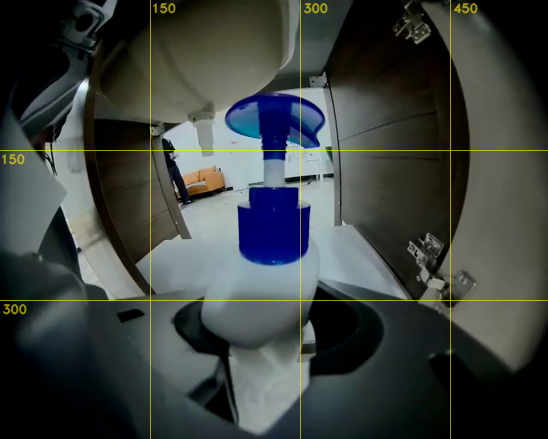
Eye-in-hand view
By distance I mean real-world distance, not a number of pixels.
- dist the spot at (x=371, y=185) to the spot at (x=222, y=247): 419 millimetres
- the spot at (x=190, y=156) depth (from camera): 2935 millimetres
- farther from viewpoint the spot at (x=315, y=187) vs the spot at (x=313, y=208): the spot at (x=315, y=187)
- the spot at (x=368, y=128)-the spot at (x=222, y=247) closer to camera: the spot at (x=368, y=128)
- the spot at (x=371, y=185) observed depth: 255 millimetres
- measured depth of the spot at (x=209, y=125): 257 millimetres
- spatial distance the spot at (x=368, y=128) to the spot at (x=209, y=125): 366 millimetres
